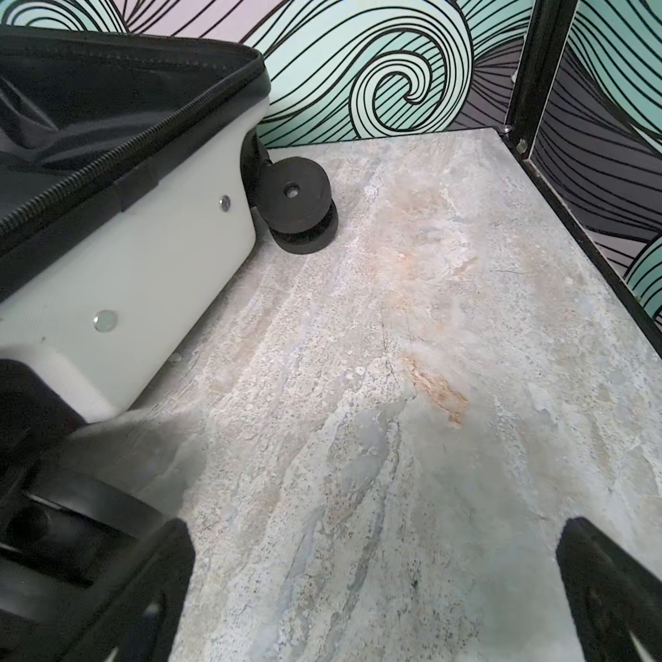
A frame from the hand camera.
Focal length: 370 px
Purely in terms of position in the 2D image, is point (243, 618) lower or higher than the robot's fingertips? lower
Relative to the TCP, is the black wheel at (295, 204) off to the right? no
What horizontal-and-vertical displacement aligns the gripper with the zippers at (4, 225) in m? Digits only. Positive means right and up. (-0.129, 0.060)
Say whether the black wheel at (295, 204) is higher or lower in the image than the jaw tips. higher
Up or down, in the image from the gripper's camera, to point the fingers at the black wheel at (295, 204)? up
